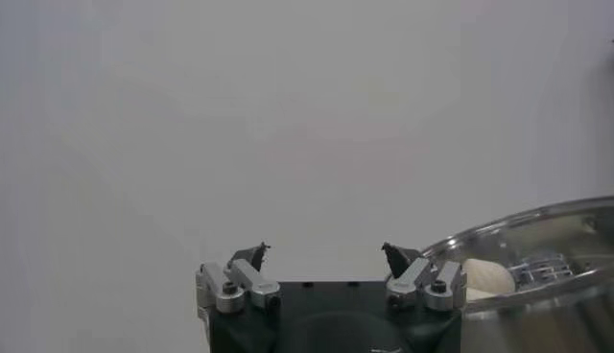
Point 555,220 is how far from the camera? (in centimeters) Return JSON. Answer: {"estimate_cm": 39.2}
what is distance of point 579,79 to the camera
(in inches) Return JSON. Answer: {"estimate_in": 33.6}
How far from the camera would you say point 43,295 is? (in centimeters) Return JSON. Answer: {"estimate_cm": 57.3}
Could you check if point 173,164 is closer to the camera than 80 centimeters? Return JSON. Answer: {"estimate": true}
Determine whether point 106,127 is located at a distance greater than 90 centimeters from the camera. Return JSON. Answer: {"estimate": false}
